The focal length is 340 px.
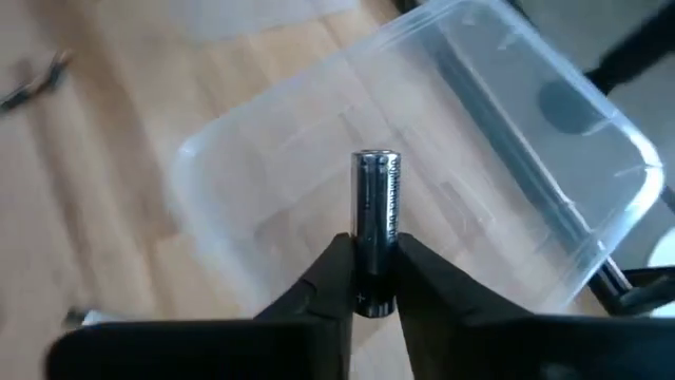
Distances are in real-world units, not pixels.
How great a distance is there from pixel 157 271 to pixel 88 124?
161mm

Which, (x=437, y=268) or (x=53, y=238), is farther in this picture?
(x=53, y=238)

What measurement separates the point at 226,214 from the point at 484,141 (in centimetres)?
28.4

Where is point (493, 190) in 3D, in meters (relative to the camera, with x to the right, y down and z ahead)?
(0.159, -0.002, 0.363)

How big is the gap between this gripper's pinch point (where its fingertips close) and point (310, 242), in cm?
21.3

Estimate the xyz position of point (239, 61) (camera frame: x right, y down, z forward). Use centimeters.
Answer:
(-11.2, -14.1, 37.0)

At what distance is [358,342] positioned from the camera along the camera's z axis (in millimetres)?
294

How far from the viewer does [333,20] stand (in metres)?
0.41

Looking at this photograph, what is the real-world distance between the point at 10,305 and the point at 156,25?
0.29m

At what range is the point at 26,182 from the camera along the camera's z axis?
11.66 inches

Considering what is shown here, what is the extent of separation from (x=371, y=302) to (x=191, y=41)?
0.38 m

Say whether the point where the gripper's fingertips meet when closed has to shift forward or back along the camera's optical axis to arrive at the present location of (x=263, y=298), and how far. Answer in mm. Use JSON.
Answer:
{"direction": "forward", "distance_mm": 185}

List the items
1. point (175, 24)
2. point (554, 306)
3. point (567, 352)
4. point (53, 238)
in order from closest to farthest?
point (567, 352)
point (53, 238)
point (554, 306)
point (175, 24)

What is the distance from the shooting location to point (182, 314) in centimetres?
28.1

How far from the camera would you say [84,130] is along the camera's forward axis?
0.32 meters

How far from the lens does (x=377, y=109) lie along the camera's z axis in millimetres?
375

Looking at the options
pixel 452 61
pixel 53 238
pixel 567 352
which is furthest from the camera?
pixel 452 61

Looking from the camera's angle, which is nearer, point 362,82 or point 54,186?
point 54,186

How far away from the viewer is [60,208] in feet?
0.96

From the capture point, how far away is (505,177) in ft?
1.21

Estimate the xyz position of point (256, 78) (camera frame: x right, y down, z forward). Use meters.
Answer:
(-0.092, -0.121, 0.366)

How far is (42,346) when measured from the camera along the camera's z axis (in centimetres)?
25.8

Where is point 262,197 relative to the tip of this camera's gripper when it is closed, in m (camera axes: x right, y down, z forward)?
(-0.087, -0.013, 0.214)

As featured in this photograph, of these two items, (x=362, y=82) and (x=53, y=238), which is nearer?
(x=53, y=238)

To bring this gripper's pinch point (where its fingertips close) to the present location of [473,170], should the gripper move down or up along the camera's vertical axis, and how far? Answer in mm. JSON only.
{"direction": "up", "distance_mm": 42}

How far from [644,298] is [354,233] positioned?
0.37 m

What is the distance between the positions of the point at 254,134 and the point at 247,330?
327 mm
